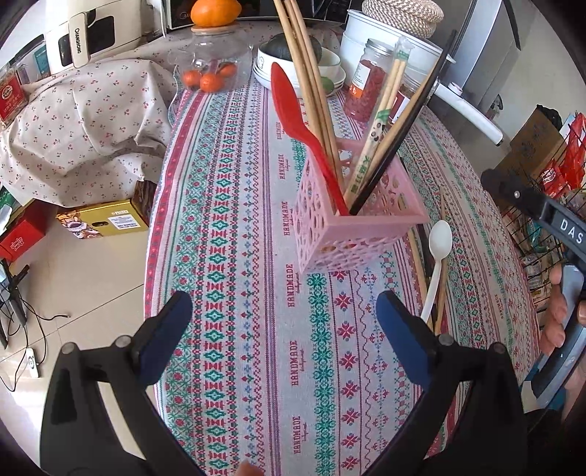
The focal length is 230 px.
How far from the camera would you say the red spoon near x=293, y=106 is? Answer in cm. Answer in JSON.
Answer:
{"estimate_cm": 10.2}
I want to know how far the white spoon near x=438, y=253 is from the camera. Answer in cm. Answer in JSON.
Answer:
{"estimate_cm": 22.6}
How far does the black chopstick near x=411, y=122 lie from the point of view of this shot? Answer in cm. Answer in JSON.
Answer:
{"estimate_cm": 13.8}
